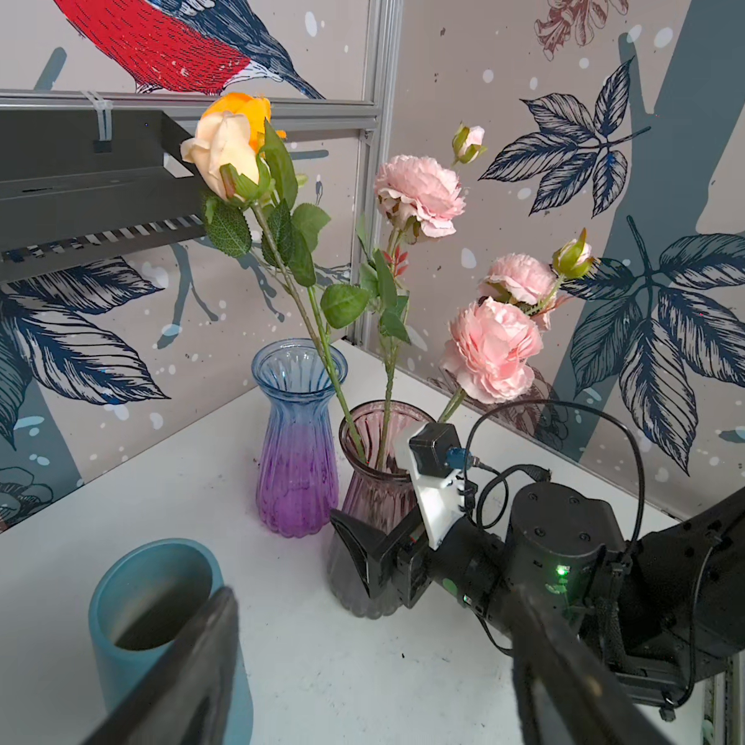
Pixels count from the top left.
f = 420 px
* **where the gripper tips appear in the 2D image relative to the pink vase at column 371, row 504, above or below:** Below
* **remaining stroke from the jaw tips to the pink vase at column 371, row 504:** 0.261 m
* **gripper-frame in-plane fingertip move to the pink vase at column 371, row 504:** Right 0.004 m / down 0.224 m
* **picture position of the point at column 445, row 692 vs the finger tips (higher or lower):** Lower
